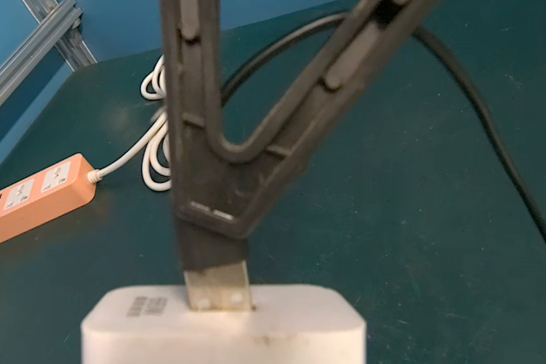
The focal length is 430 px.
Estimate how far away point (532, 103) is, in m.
0.308
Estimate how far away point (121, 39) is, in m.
0.715
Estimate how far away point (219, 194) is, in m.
0.071
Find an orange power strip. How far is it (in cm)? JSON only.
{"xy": [56, 190], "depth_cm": 43.4}
